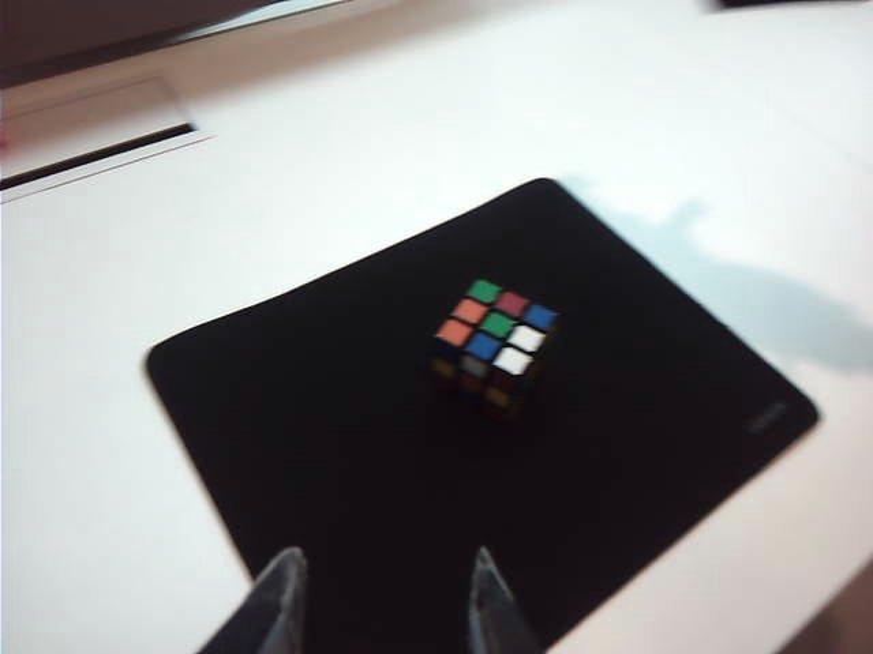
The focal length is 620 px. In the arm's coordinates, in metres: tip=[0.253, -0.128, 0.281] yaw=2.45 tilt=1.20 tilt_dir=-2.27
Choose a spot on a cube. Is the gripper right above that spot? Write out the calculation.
Cube: at (494, 342)
Spot straight below the gripper: below the image
Offset right in the image ≈ 0.038 m
Offset up in the image ≈ 0.197 m
Image right, in the arm's axes = (cos(yaw), sin(yaw)) = (cos(2.45), sin(2.45)) = (-0.770, 0.638)
Image up, in the arm's axes = (-sin(yaw), cos(yaw)) = (-0.638, -0.770)
Move = offset right × image right + offset up × image up = 0.038 × (-0.770, 0.638) + 0.197 × (-0.638, -0.770) = (-0.155, -0.127) m
Goal = tip + move = (0.253, -0.128) + (-0.155, -0.127) = (0.098, -0.255) m
Distance to move = √((-0.155)² + (-0.127)²) = 0.200 m
Lined up (within 0.02 m)? 0.200 ≥ 0.02, so no
